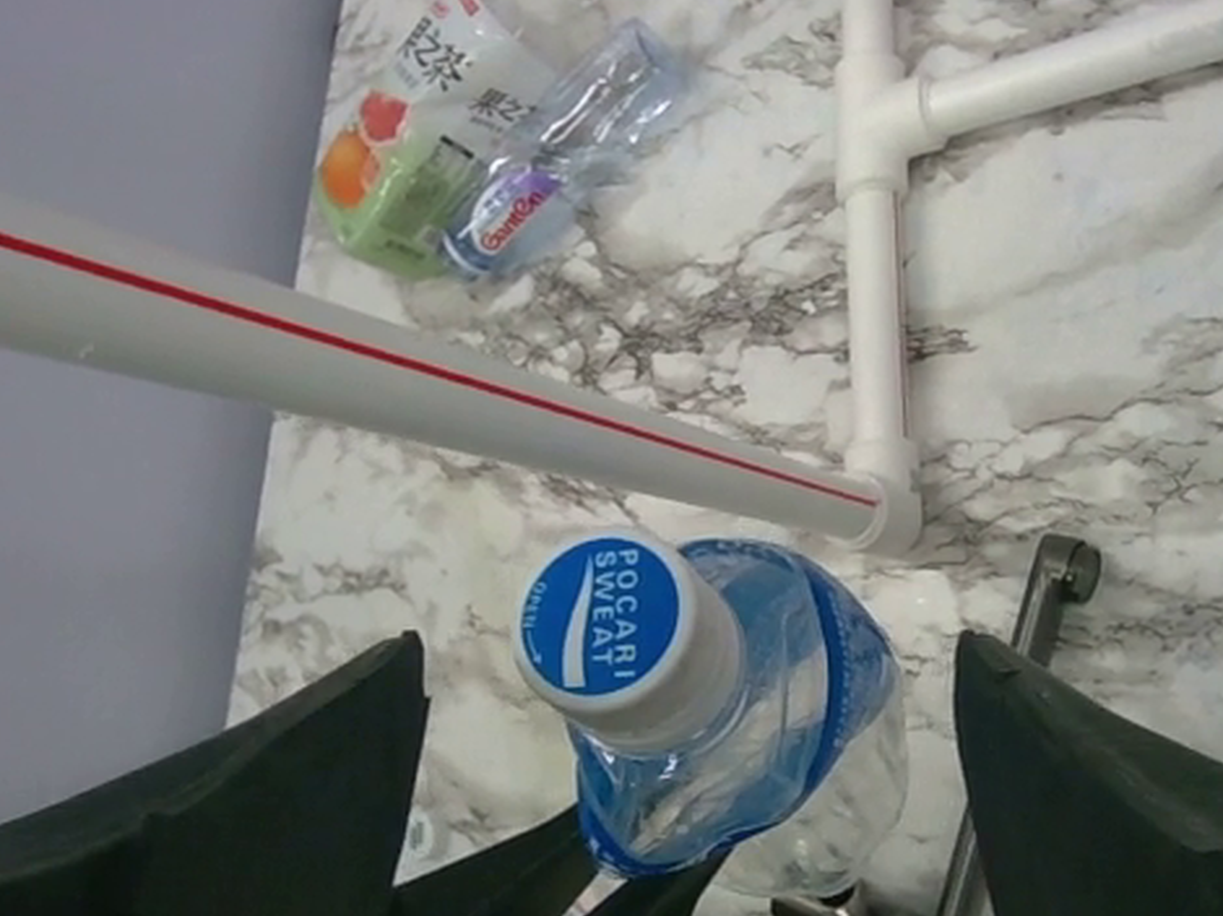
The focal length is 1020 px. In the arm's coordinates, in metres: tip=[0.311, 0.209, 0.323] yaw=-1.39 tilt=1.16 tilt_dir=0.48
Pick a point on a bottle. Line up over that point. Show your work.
Bottle: pixel (722, 677)
Going straight down, the gripper lands at: (686, 661)
Offset right in the picture: about -0.001 m
Offset up in the picture: about -0.002 m
Picture right, in the arm's axes = (cos(yaw), sin(yaw)) = (cos(-1.39), sin(-1.39)) = (0.180, -0.984)
Picture up, in the arm's axes = (-sin(yaw), cos(yaw)) = (0.984, 0.180)
Move = offset right * picture right + offset up * picture up = -0.001 * (0.180, -0.984) + (-0.002) * (0.984, 0.180) = (-0.002, 0.001) m
New position = tip + move = (0.311, 0.209) + (-0.002, 0.001) = (0.309, 0.210) m
Distance to move = sqrt((-0.002)^2 + 0.001^2) = 0.002 m
Lined up before moving (within 0.02 m)? 0.002 < 0.02, so yes
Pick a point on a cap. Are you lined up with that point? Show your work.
Cap: pixel (628, 644)
Going straight down, the gripper lands at: (686, 661)
Offset right in the picture: about -0.004 m
Offset up in the picture: about 0.002 m
Picture right, in the arm's axes = (cos(yaw), sin(yaw)) = (cos(-1.39), sin(-1.39)) = (0.180, -0.984)
Picture up, in the arm's axes = (-sin(yaw), cos(yaw)) = (0.984, 0.180)
Move = offset right * picture right + offset up * picture up = -0.004 * (0.180, -0.984) + 0.002 * (0.984, 0.180) = (0.001, 0.004) m
New position = tip + move = (0.311, 0.209) + (0.001, 0.004) = (0.312, 0.213) m
Distance to move = sqrt(0.001^2 + 0.004^2) = 0.004 m
Lined up (within 0.02 m)? 0.004 < 0.02, so yes
